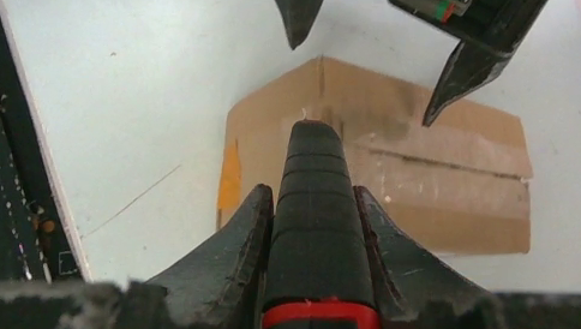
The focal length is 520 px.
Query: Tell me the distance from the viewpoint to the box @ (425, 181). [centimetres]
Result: 29.5
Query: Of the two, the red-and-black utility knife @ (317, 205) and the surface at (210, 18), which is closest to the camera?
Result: red-and-black utility knife @ (317, 205)
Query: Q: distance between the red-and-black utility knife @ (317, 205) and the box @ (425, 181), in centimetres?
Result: 19.6
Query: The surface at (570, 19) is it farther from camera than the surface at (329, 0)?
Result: yep
